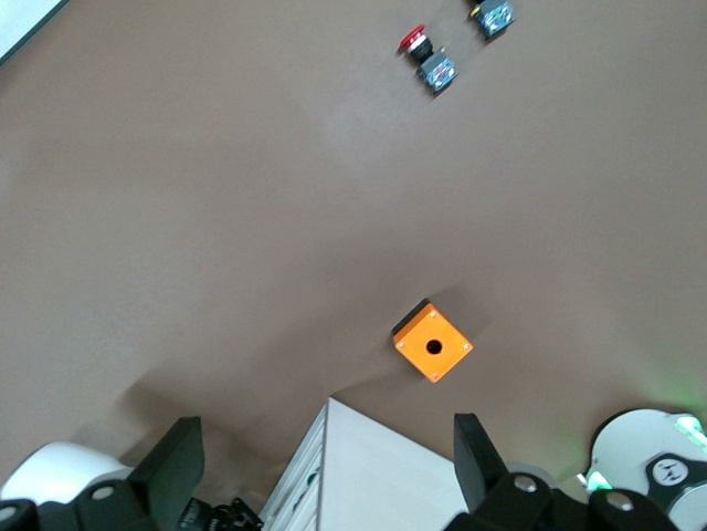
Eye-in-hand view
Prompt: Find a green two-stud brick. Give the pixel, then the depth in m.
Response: The camera can't see the green two-stud brick from here.

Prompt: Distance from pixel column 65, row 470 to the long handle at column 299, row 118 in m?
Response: I can't see the long handle here.

